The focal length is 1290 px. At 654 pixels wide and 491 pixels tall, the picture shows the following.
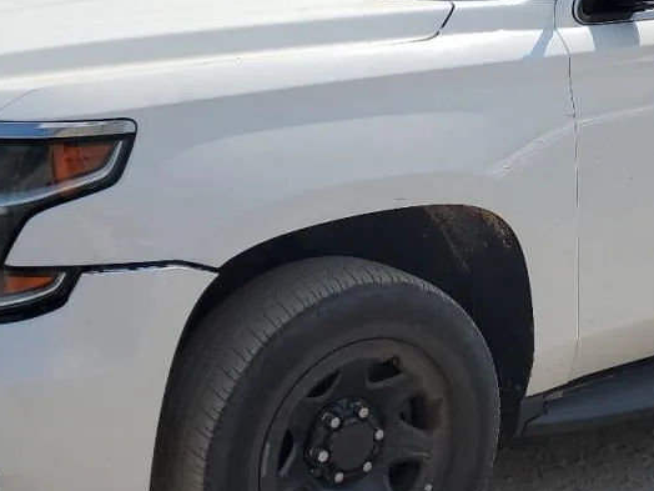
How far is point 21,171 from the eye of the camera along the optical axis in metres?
2.57

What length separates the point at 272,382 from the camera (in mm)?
2803

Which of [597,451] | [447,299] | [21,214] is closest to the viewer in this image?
[21,214]

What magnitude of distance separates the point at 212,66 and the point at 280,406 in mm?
746

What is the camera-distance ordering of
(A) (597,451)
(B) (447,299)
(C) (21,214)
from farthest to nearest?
(A) (597,451) > (B) (447,299) > (C) (21,214)

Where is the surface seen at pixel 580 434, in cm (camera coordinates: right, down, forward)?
(82, 61, 417)

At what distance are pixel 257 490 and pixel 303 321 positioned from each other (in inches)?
15.4

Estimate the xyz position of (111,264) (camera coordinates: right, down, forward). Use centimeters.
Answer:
(-42, 3, 259)

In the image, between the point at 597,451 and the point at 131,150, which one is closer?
the point at 131,150

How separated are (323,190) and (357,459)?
673mm

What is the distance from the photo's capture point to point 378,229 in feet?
10.2

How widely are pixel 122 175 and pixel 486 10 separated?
40.6 inches

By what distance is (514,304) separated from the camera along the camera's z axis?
10.7ft

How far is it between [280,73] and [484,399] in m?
0.97

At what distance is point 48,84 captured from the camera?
261 centimetres

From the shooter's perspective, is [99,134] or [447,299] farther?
[447,299]

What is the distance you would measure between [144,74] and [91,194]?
0.29 meters

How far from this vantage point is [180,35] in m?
2.80

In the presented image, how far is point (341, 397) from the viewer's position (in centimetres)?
300

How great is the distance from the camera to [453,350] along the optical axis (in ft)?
10.0

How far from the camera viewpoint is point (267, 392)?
281cm

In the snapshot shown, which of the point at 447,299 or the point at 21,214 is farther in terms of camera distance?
the point at 447,299

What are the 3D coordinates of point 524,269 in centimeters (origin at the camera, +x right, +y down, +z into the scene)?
(49, 6, 317)
